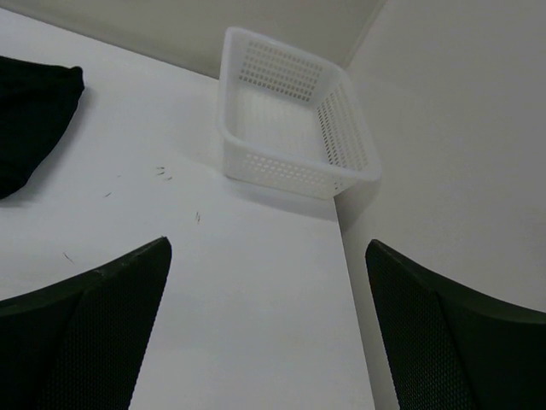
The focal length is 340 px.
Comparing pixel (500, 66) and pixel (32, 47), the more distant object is pixel (32, 47).
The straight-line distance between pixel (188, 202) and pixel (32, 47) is 37.5 cm.
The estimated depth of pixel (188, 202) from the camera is 46.8 cm.
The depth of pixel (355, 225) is 57.6 cm.
